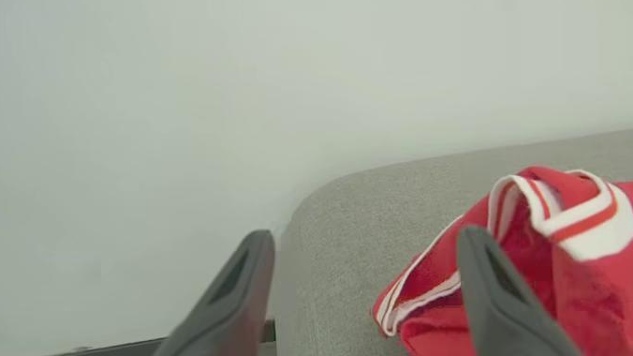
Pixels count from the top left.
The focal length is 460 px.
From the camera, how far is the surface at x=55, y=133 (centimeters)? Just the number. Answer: 48.3
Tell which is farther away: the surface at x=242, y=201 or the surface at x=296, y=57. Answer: surface at x=242, y=201
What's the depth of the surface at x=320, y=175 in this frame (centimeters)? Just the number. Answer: 53.7
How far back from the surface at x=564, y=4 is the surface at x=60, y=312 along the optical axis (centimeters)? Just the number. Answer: 17.1
